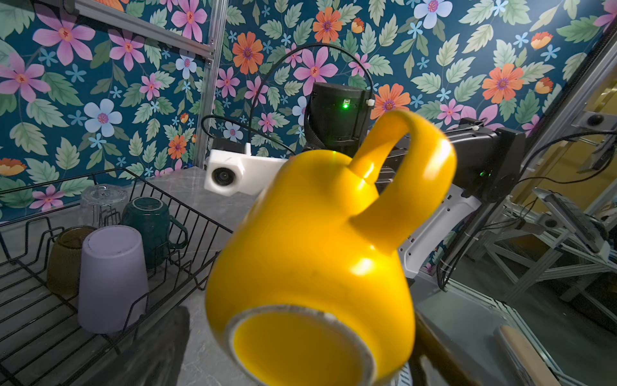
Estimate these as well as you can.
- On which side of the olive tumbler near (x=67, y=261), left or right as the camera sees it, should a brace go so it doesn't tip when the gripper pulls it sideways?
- Right
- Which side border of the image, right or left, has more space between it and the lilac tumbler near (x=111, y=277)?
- Right
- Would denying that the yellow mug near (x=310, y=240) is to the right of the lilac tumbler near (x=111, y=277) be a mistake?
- Yes
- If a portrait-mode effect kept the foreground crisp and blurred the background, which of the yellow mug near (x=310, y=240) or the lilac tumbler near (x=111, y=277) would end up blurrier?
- The lilac tumbler
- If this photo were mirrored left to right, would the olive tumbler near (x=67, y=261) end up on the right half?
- Yes
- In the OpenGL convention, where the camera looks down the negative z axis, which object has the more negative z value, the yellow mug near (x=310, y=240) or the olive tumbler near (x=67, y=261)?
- The olive tumbler
